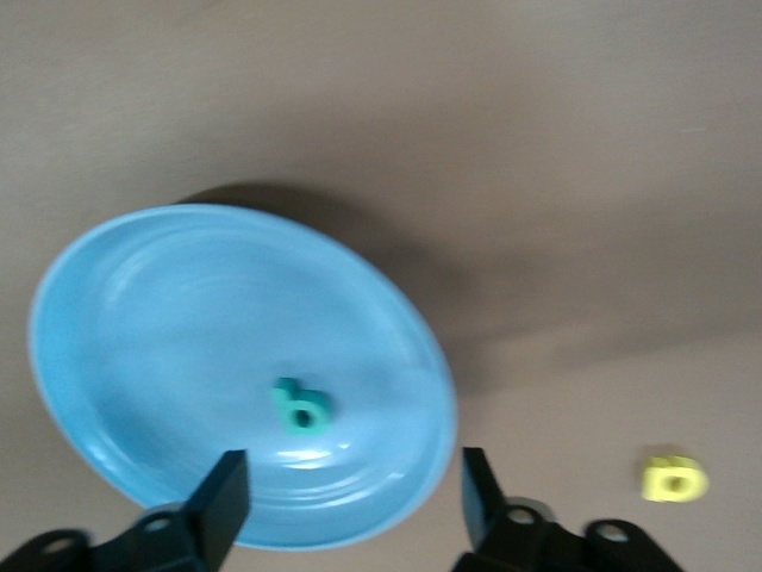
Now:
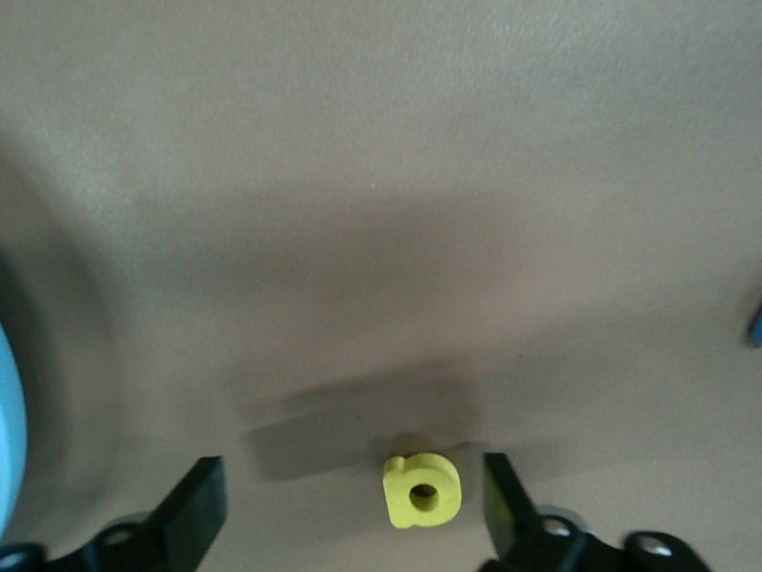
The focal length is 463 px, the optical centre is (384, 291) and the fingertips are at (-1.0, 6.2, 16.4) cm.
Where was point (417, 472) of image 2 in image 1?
[672, 469]
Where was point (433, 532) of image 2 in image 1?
[682, 505]
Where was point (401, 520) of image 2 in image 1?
[657, 496]
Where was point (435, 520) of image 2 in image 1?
[684, 498]
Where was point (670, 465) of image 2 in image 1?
out of view
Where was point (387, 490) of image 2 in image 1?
[646, 477]
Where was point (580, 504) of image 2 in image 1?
out of view
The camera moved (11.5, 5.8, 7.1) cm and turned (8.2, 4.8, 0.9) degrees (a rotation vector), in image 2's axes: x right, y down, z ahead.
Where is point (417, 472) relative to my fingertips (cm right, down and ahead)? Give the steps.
Match in image 1: (672, 469)
Lens distortion: small
Corrected for the turn = (672, 469) rotated by (-8.2, -4.8, -0.9) degrees = (641, 534)
Shift in x = 641 - 417 = 224 px
Pixels from centre = 641 - 384 = 257 px
Depth = (focal length * move right - pixels from centre * move ahead) / shift = (463 * 11.5 - 257 * 7.1) / 224 = (5324.5 - 1824.7) / 224 = 3499.8 / 224 = 15.6 cm
Right of the camera = (x - centre x) * depth / focal length = (417 - 384) * 15.6 / 463 = 1.1 cm
Down from the camera = (y - centre y) * depth / focal length = (472 - 291) * 15.6 / 463 = 6.1 cm
From the fingertips = (right, down, depth) - fingertips = (1.1, 6.1, 15.6) - (-1.0, 6.2, 16.4) = (2.1, -0.1, -0.8) cm
Between the fingers? maybe
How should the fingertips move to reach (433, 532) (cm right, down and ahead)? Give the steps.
Match in image 1: (682, 505)
Lens distortion: small
Corrected for the turn = (682, 505) rotated by (-8.2, -4.8, -0.9) degrees = (654, 573)
Shift in x = 654 - 433 = 221 px
Pixels from centre = 654 - 384 = 270 px
Depth = (focal length * move right - pixels from centre * move ahead) / shift = (463 * 11.5 - 270 * 7.1) / 221 = (5324.5 - 1917) / 221 = 3407.5 / 221 = 15.4 cm
Right of the camera = (x - centre x) * depth / focal length = (433 - 384) * 15.4 / 463 = 1.6 cm
Down from the camera = (y - centre y) * depth / focal length = (532 - 291) * 15.4 / 463 = 8.0 cm
From the fingertips = (right, down, depth) - fingertips = (1.6, 8.0, 15.4) - (-1.0, 6.2, 16.4) = (2.6, 1.8, -1.0) cm
Between the fingers? no
